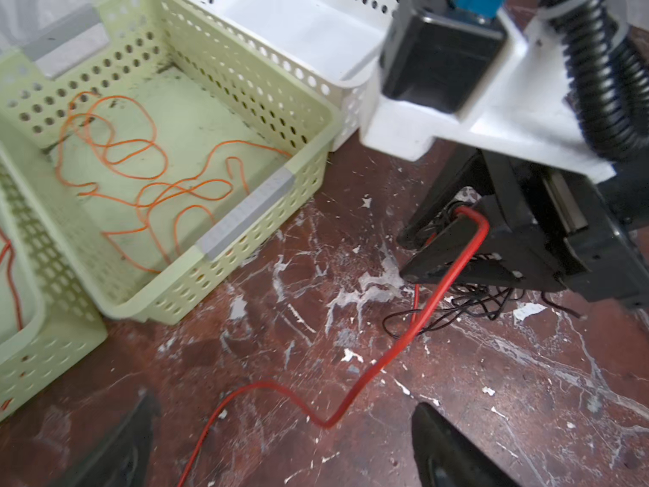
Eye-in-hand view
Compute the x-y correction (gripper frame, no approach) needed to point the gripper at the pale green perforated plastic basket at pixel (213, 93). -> 7.7 centimetres to the left / 9.6 centimetres up
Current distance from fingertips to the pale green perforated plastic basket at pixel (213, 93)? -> 35.2 centimetres
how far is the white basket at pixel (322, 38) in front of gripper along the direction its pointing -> 39.3 centimetres
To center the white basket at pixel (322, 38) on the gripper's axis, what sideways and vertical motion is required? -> 5.8 centimetres to the right / 15.7 centimetres up
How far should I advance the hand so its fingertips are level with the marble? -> 8.3 centimetres
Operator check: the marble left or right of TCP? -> right
